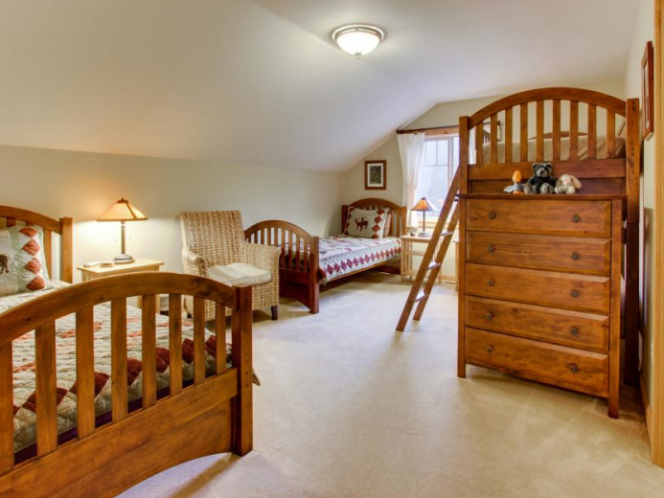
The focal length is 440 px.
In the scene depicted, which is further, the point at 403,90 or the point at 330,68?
the point at 403,90

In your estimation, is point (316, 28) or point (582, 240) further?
point (316, 28)

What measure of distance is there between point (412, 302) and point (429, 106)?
10.6 feet

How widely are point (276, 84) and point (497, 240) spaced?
2.48 m

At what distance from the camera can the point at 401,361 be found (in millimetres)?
2940

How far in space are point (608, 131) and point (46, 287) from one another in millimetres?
3469

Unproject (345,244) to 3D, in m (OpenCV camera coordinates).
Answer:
(0.16, -0.05, 5.17)

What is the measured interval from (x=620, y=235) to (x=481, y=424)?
115 cm

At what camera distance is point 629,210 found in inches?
90.2

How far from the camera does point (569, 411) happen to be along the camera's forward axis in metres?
2.21

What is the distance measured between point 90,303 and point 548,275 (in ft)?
6.91

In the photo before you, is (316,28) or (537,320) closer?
(537,320)

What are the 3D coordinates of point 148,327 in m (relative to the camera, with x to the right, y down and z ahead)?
(-0.62, 0.27, 1.51)

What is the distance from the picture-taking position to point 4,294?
265 centimetres

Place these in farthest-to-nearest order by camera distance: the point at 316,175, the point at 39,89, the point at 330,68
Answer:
1. the point at 316,175
2. the point at 330,68
3. the point at 39,89

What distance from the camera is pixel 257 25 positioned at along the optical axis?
3.11 metres

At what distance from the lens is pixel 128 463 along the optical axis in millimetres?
1453

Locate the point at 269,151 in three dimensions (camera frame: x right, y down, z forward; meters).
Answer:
(-0.70, -1.11, 5.01)

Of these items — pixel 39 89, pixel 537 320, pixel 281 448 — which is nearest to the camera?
pixel 281 448

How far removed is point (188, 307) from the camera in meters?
3.65

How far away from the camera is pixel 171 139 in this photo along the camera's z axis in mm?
4000

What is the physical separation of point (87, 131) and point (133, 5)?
1236 mm

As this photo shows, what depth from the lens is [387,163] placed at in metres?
6.19
